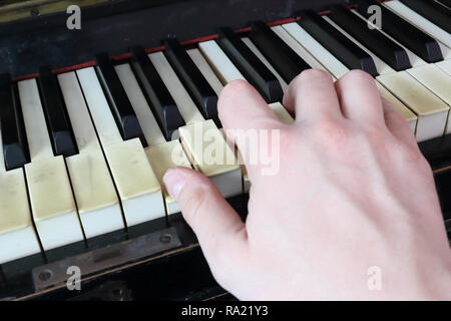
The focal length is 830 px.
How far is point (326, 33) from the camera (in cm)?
56.1
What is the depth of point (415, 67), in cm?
52.2
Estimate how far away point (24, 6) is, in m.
0.52
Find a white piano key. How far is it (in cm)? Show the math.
Location: (46, 178)
Edge pixels: (26, 81), (62, 244)
Size in the image = √((62 − 26)² + (244 − 81)²) = 167 px
True size ≈ 8.6 cm
Distance from the camera = focal length × true size / size in the image = 830 × 8.6 / 167 = 42.7 cm
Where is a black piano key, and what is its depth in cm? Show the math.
Location: (118, 100)
Edge pixels: (98, 54), (144, 146)
Size in the image = √((144 − 98)² + (146 − 54)²) = 103 px
True size ≈ 6.1 cm
Distance from the camera = focal length × true size / size in the image = 830 × 6.1 / 103 = 49.2 cm
